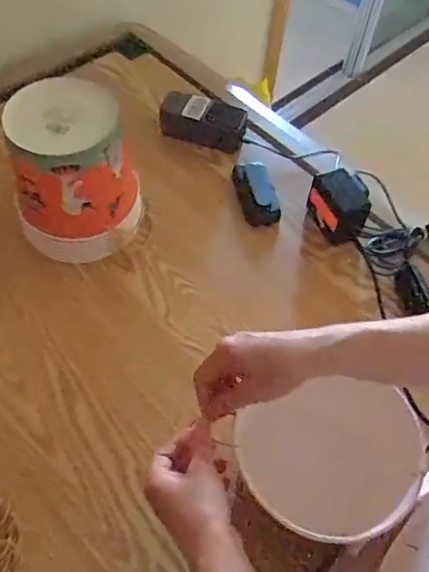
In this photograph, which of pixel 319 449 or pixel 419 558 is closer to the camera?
pixel 419 558

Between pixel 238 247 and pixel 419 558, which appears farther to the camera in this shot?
pixel 238 247

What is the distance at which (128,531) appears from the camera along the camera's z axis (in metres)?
0.568

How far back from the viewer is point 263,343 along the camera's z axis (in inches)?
18.51

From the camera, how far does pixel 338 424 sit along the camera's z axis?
62.8 cm

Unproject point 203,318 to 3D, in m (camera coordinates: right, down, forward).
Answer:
(-0.014, 0.041, 0.700)

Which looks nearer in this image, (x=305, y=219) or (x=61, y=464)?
(x=61, y=464)

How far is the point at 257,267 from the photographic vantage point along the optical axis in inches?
29.90

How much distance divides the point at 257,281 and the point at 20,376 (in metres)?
0.324

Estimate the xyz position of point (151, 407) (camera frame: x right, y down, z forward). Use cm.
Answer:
(-7.3, 14.1, 65.0)

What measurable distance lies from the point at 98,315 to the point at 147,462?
7.60 inches

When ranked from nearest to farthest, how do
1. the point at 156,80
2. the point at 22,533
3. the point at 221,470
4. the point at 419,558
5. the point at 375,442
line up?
the point at 419,558
the point at 221,470
the point at 22,533
the point at 375,442
the point at 156,80

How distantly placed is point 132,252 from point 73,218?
0.341 feet

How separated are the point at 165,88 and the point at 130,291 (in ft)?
1.352

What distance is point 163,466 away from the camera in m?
0.479

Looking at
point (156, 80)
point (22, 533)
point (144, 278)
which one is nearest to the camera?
point (22, 533)

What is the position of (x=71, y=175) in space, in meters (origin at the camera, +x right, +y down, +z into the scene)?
(-0.164, -0.127, 0.624)

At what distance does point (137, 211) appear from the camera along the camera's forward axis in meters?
0.757

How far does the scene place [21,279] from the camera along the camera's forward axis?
2.400 ft

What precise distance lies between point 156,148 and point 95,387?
0.386 meters

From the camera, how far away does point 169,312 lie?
70.0 cm

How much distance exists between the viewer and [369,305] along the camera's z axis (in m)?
0.719

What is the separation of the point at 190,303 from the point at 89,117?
0.261 m
